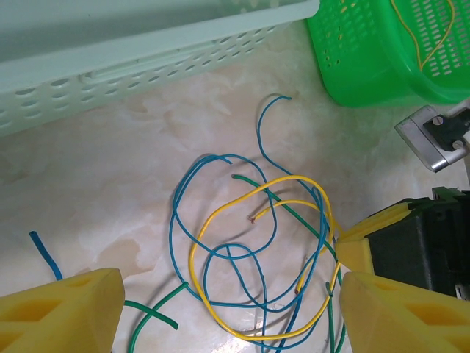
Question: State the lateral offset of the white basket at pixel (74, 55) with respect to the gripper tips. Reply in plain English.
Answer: It comes to 63 mm left.

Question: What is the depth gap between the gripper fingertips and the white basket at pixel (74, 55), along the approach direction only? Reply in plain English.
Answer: Something like 54 mm.

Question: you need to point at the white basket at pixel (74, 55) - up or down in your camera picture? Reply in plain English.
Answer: Camera frame says up.

